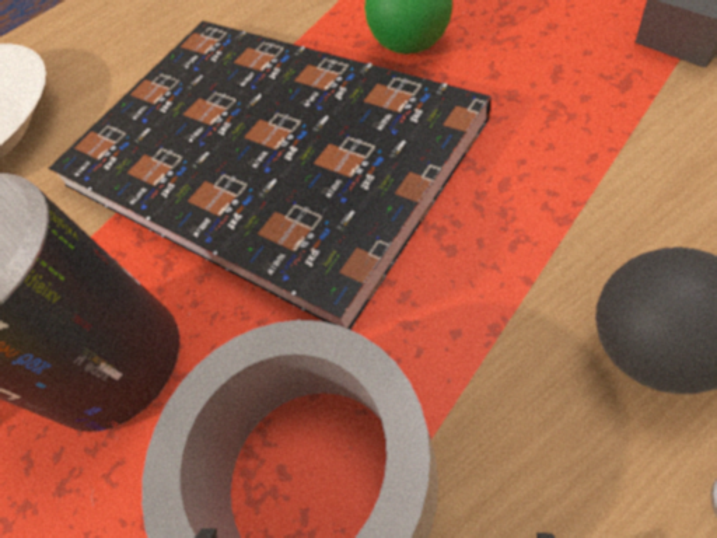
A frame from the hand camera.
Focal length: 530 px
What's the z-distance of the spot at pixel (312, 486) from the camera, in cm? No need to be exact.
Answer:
Close to 23 centimetres.
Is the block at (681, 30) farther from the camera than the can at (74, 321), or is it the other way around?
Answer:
The block lies farther out.
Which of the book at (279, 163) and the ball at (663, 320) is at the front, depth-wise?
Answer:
It's the ball.
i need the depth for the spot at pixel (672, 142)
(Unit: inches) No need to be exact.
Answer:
11 inches, roughly.
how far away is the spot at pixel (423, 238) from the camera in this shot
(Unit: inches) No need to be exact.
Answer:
The spot at pixel (423, 238) sits about 11 inches away.
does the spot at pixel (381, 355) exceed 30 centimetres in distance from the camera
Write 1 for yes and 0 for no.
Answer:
0
